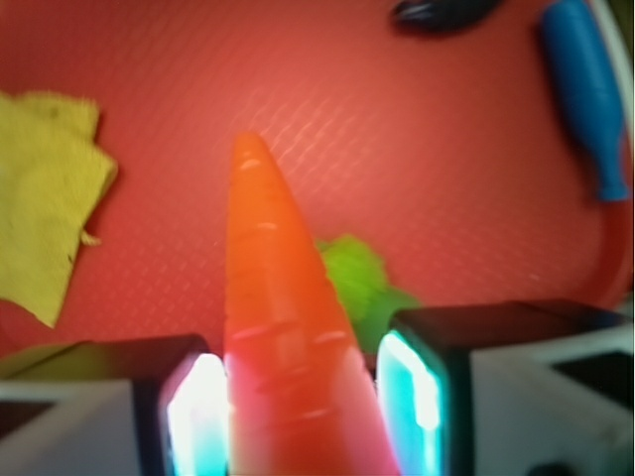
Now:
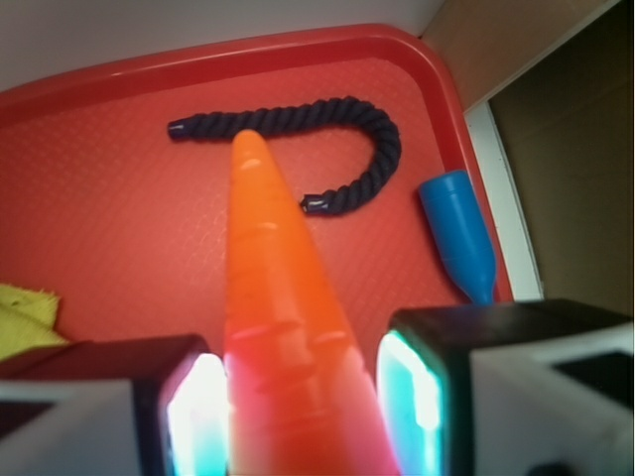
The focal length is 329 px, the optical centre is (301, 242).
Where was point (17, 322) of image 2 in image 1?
[51, 127]
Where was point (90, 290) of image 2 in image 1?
[134, 103]
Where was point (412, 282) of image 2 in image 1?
[517, 130]
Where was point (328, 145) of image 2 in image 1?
out of view
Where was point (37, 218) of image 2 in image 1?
[84, 25]
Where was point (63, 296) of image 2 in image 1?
[105, 109]
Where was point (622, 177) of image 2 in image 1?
out of view
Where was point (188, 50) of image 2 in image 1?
out of view
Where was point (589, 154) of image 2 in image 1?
out of view
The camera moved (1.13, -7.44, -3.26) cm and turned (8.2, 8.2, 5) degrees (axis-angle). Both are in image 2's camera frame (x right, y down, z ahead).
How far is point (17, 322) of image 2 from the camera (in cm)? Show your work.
In image 1: (51, 127)
Lens distortion: too large to triangulate
Depth ≈ 18.2 cm
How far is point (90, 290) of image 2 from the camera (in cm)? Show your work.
In image 1: (134, 103)
Lens distortion: too large to triangulate
Depth ≈ 20.4 cm
